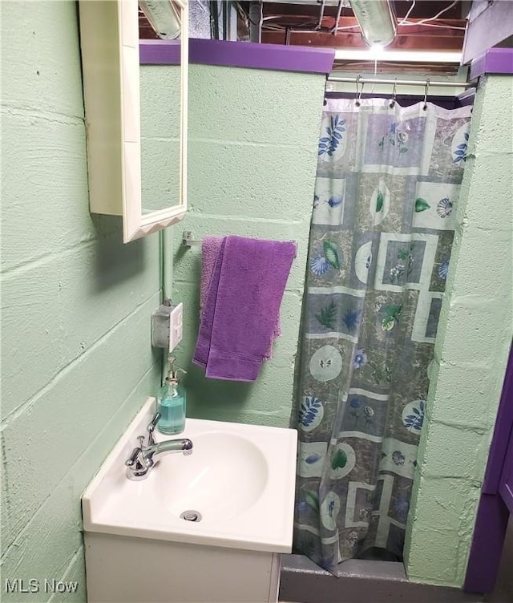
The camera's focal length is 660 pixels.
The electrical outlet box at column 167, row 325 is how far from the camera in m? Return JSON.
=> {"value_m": 1.69}
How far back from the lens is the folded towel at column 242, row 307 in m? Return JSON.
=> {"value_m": 1.78}
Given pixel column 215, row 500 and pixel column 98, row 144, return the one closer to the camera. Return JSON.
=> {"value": "pixel column 98, row 144"}
